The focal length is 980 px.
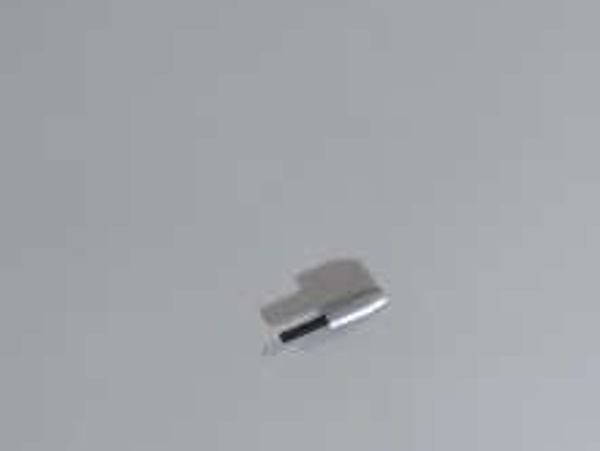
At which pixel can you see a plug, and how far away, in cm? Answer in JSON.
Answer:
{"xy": [340, 313], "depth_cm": 33.9}

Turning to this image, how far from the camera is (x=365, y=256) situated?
0.347m

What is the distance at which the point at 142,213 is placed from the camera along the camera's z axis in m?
0.346

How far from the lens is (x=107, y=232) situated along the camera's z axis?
0.346 metres

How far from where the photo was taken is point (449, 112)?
343 mm
